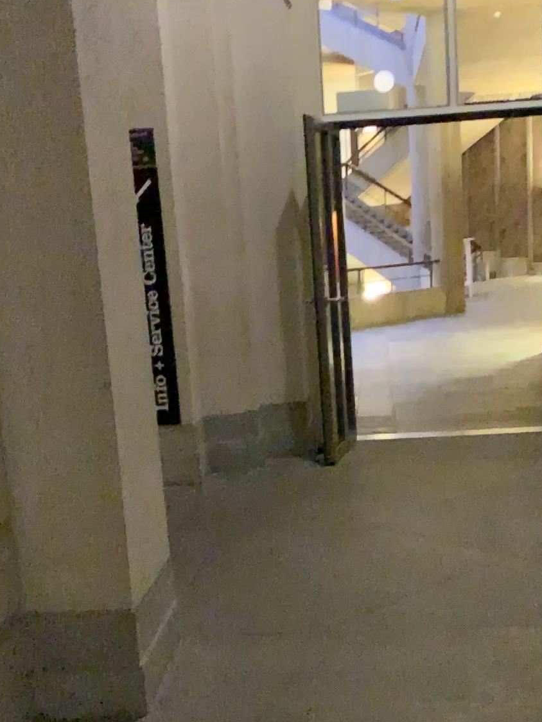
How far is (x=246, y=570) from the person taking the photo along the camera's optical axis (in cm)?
448

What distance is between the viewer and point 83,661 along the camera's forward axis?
10.4ft

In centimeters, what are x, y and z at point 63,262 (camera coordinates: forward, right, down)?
(305, -60, -29)

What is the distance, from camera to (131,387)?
3.26 m

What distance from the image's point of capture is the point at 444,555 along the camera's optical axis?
4.46m

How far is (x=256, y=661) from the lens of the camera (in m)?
3.50

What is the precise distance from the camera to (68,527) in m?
3.15

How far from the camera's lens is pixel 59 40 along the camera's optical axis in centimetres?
295

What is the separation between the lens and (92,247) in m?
3.10

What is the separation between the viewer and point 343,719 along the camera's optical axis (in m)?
3.01
